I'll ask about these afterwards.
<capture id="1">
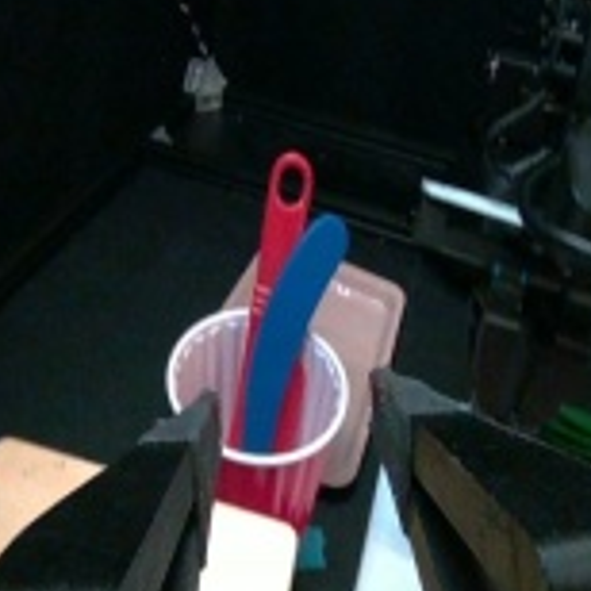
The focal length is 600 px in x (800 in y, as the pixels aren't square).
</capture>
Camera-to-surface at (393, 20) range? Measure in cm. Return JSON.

{"estimate_cm": 74.7}

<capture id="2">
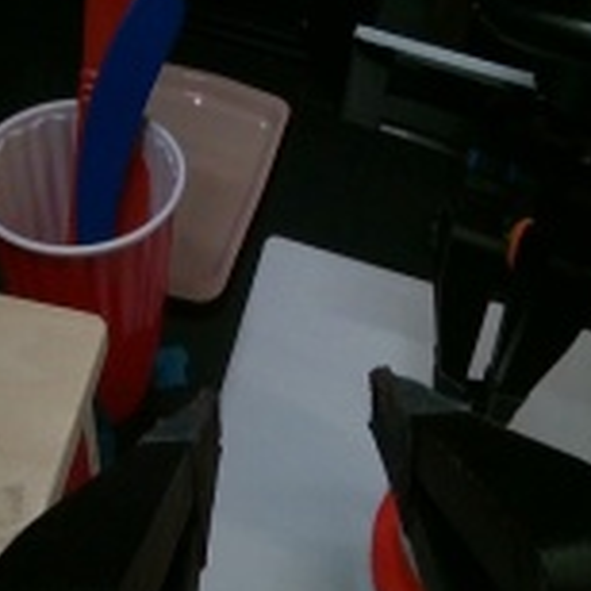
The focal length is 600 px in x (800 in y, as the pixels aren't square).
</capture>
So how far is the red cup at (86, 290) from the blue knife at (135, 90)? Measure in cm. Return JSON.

{"estimate_cm": 8.4}

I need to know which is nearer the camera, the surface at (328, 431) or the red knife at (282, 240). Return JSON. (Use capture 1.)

{"estimate": "surface at (328, 431)"}

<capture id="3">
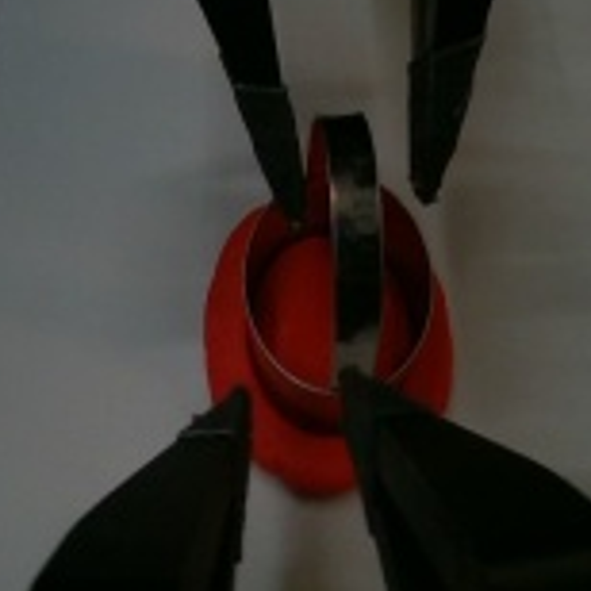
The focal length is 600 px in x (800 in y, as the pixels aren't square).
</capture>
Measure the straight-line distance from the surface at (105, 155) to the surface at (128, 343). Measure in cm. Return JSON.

{"estimate_cm": 5.7}

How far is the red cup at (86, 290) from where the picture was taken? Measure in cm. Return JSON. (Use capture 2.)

{"estimate_cm": 25.0}

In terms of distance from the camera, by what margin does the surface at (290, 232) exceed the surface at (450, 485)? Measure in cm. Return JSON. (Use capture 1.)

{"estimate_cm": 24.2}

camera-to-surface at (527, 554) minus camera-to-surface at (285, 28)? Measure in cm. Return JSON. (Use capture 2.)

{"estimate_cm": -52.6}

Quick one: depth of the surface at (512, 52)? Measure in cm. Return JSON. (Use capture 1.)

{"estimate_cm": 60.6}

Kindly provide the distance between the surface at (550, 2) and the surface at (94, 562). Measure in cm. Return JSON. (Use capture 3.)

{"estimate_cm": 24.2}

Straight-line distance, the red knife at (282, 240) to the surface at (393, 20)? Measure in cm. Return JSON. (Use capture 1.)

{"estimate_cm": 48.3}

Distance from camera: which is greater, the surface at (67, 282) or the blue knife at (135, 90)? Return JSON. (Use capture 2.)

{"estimate": "blue knife at (135, 90)"}

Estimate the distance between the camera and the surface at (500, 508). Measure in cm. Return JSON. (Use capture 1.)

{"estimate_cm": 8.3}

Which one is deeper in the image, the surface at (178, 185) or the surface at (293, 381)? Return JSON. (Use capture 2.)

{"estimate": "surface at (293, 381)"}

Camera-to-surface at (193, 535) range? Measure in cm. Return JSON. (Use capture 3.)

{"estimate_cm": 8.2}

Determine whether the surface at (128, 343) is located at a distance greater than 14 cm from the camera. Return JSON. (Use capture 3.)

{"estimate": true}

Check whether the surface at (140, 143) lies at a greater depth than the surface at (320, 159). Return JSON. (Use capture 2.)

{"estimate": false}

